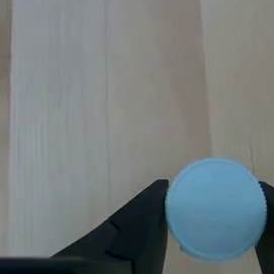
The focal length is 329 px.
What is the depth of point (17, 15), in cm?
16.0
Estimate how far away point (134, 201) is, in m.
0.087
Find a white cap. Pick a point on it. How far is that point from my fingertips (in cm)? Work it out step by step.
Where the fingertips would meet: at (211, 198), depth ≈ 11.0 cm
White cap: at (215, 207), depth ≈ 8.9 cm
Ahead = object depth - fingertip depth = 8.9 - 11.0 = -2.1 cm
Right of the fingertips ≈ -0.1 cm
Down from the fingertips ≈ -0.1 cm
Straight-line distance = √(ahead² + right² + down²) = √((-2.1)² + (-0.1)² + (-0.1)²) = 2.1 cm
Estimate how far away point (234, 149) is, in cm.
14.8
